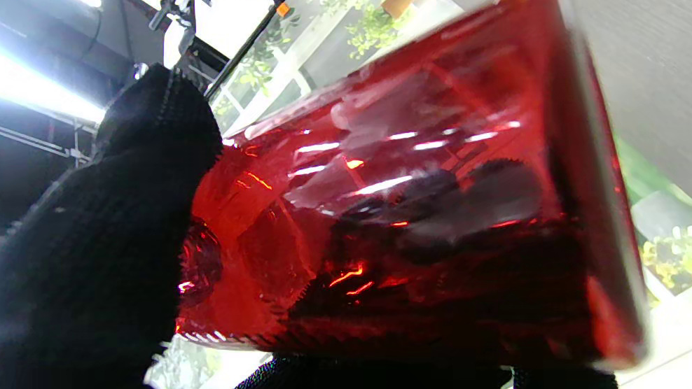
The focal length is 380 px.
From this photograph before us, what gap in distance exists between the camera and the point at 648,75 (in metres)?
0.305

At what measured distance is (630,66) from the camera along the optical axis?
0.319 m

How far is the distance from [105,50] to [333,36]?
346.6 cm

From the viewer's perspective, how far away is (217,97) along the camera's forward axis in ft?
3.489

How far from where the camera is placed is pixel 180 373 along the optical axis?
2.936 feet

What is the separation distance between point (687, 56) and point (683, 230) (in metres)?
0.236

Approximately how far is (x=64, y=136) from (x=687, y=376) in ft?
11.584

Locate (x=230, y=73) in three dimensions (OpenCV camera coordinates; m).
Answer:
(-0.316, -0.329, 1.044)

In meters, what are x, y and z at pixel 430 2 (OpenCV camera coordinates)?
(0.167, -0.381, 0.785)

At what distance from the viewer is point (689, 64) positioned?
252 millimetres

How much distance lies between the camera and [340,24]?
2.898 ft

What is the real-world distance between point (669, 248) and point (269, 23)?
3.038 ft

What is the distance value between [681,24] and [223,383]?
0.891m

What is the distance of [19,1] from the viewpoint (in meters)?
2.748

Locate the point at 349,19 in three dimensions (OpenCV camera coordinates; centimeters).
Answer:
(0.6, -39.1, 87.4)

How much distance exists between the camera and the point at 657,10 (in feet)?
0.795

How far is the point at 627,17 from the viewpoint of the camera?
0.899 ft

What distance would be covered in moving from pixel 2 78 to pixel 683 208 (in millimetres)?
3101
